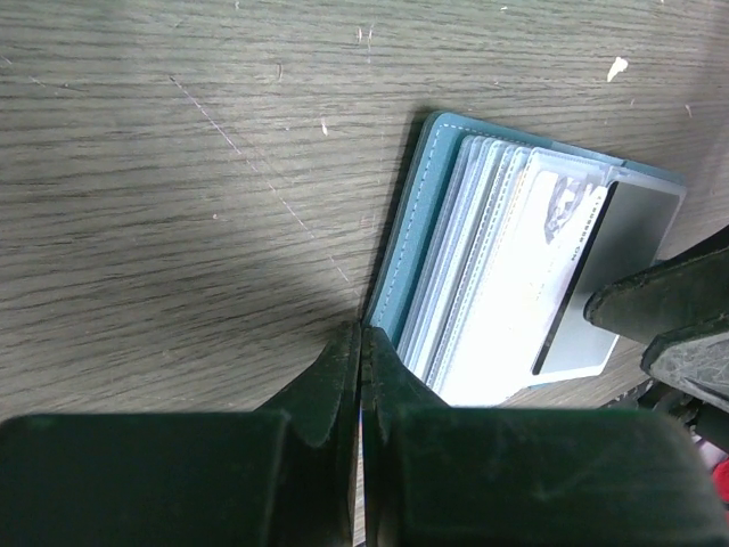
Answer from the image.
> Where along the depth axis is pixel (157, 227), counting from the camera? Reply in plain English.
0.105 meters from the camera.
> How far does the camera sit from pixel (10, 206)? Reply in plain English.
Estimated at 0.089 meters.
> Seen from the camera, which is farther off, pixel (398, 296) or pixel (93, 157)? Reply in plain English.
Pixel (398, 296) lies farther out.
